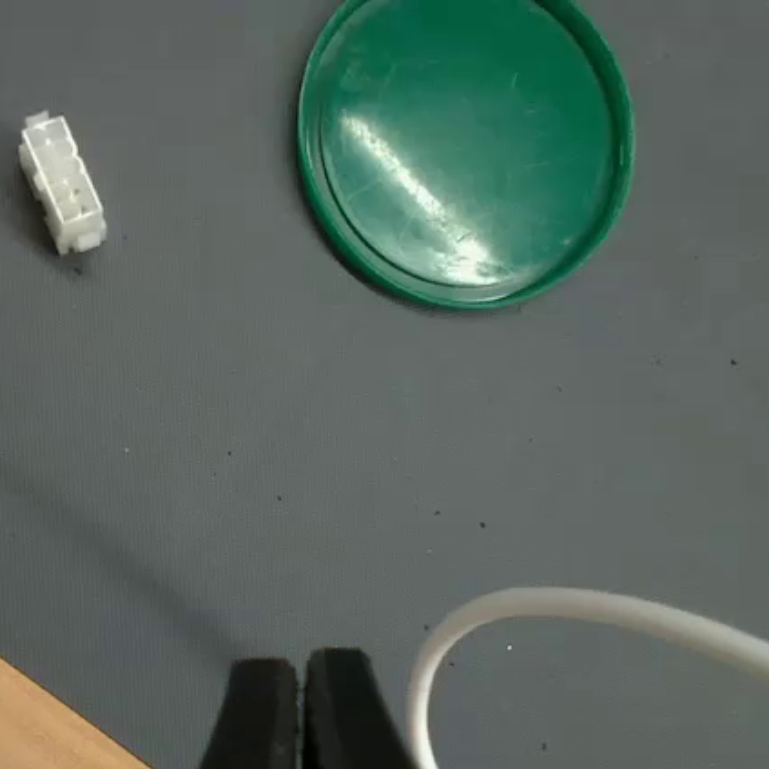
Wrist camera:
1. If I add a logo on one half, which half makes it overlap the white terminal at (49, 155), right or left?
left
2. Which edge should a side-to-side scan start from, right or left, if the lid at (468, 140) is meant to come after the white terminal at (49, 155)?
left
